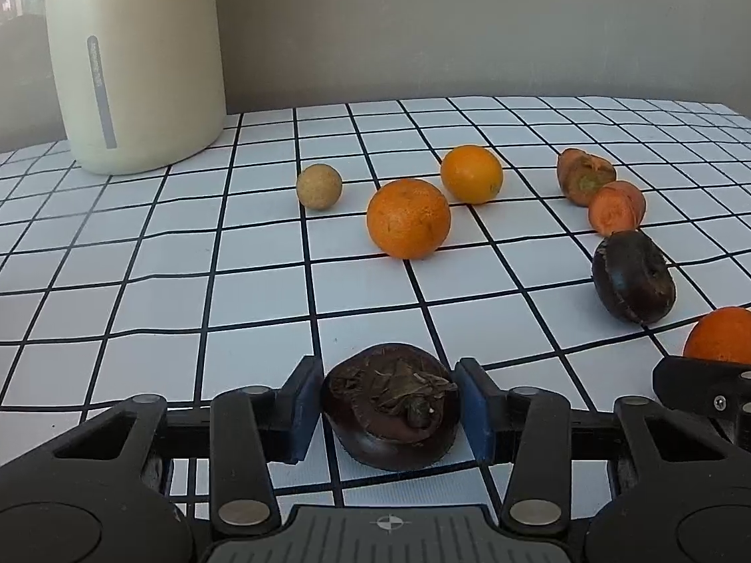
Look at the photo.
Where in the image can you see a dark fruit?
[391, 415]
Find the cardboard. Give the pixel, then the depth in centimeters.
I can't find the cardboard in this picture.
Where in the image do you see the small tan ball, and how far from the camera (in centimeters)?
[317, 187], 26 centimeters
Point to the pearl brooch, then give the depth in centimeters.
I don't see a pearl brooch.
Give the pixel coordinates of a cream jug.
[135, 9]
